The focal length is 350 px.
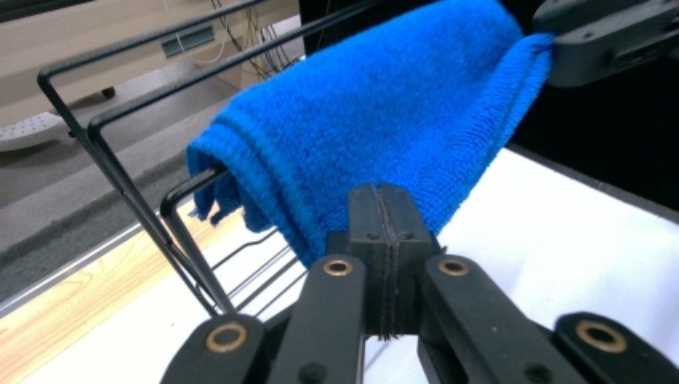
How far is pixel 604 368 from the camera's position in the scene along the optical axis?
0.049 m

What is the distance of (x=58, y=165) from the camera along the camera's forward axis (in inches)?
53.98

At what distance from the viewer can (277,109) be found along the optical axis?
0.117 metres

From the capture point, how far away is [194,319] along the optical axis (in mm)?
340

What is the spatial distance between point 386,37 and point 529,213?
374 millimetres

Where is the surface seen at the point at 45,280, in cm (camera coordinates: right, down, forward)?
(-89.7, 27.0, 105.0)

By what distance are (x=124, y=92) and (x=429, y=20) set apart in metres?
1.986

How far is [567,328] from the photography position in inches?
2.14

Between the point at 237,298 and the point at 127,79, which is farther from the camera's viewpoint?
the point at 127,79

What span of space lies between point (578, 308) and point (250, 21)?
1.491 m

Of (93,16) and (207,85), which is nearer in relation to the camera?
(93,16)

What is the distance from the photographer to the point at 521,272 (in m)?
0.377

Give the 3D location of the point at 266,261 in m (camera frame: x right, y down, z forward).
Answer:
(-0.081, 0.076, 0.382)

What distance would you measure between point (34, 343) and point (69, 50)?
1.057 metres

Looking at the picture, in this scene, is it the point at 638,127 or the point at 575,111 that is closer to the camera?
the point at 638,127

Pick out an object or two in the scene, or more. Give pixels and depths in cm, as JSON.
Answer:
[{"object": "towel", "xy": [377, 136], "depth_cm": 14.0}]

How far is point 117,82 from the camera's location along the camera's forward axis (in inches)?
47.13

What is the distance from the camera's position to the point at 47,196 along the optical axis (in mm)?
1261
